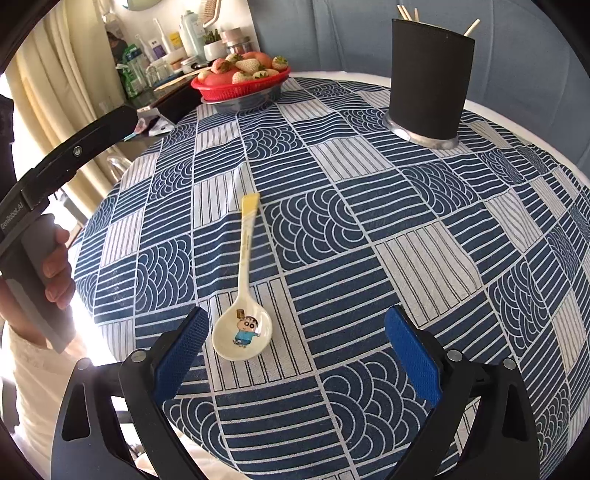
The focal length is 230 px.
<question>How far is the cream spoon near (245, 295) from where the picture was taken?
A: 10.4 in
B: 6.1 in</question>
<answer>B</answer>
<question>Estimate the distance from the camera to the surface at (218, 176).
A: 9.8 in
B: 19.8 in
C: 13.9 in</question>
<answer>A</answer>
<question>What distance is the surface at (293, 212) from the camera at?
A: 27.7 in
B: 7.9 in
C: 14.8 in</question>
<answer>B</answer>
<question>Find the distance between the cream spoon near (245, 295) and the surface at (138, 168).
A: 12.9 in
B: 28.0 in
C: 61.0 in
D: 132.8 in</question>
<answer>A</answer>
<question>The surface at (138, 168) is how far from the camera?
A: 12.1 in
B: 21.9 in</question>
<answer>A</answer>
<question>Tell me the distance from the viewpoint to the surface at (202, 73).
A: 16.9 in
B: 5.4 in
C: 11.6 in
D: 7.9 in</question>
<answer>C</answer>
